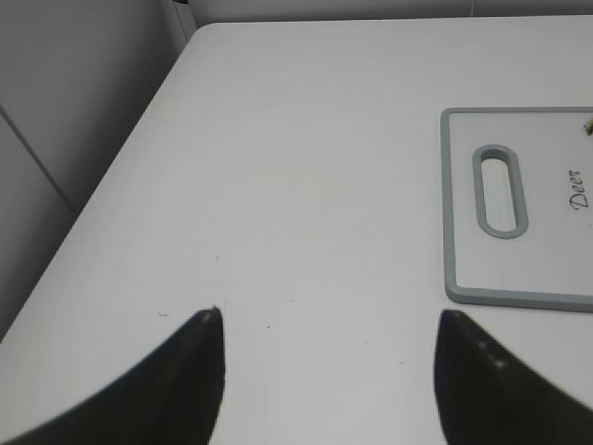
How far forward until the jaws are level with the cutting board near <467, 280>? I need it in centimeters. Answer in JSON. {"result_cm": 24.2}
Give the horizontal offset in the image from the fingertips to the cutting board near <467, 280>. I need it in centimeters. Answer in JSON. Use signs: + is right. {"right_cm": 11.2}
